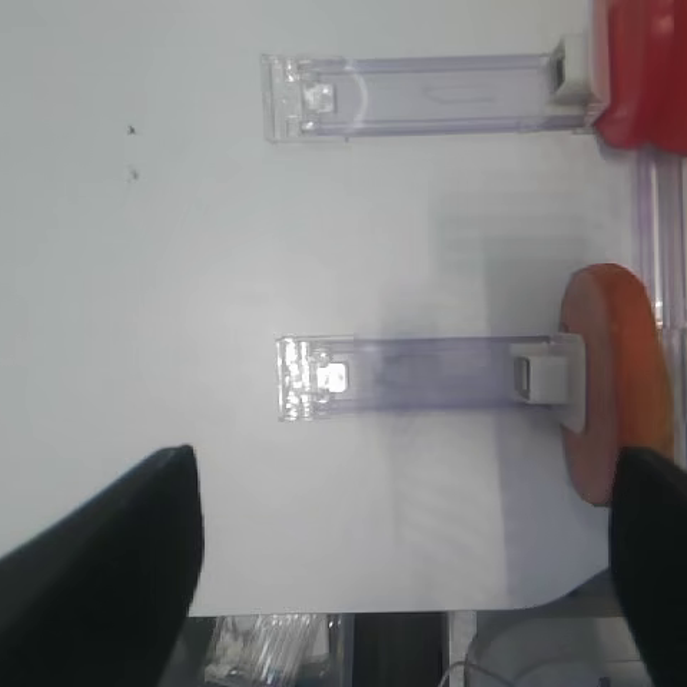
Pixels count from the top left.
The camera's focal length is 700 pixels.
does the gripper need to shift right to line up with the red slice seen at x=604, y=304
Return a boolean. True
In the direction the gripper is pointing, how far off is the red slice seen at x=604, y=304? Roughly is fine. 125 mm
